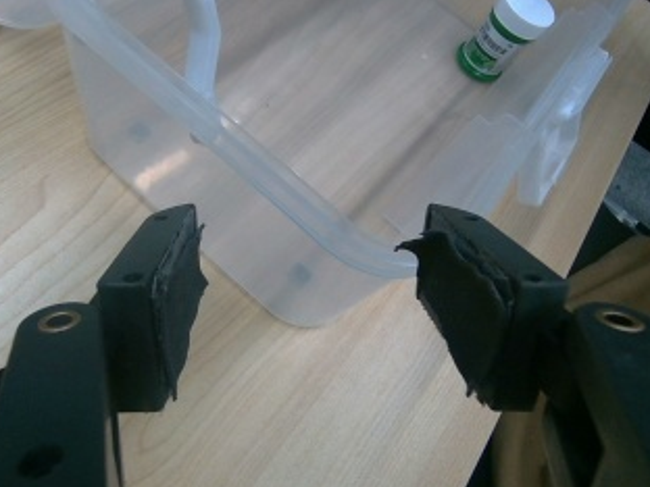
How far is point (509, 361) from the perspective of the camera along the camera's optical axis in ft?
0.27

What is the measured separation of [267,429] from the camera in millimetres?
205

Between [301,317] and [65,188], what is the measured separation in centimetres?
13.6

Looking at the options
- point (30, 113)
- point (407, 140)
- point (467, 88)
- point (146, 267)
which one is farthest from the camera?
point (467, 88)

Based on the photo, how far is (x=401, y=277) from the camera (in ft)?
0.49

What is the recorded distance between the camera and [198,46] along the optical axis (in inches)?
5.47

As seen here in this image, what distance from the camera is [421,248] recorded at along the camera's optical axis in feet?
0.36

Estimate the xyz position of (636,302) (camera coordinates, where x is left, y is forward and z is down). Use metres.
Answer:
(-0.223, 0.349, 0.043)

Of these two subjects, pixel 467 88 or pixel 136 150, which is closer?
pixel 136 150

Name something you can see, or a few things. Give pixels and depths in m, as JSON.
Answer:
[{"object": "bottle", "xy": [505, 32], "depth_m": 0.324}, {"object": "box", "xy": [276, 184], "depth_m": 0.141}]

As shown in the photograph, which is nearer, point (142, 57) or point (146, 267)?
point (146, 267)

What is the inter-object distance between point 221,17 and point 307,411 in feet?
0.84

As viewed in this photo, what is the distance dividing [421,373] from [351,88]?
0.19 metres

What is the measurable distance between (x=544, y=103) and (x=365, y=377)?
0.15 meters

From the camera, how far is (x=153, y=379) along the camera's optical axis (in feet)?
0.26

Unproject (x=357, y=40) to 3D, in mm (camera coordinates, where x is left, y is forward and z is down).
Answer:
(-23, 336, -150)

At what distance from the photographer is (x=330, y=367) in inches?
8.95

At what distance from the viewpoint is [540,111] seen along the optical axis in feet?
0.69
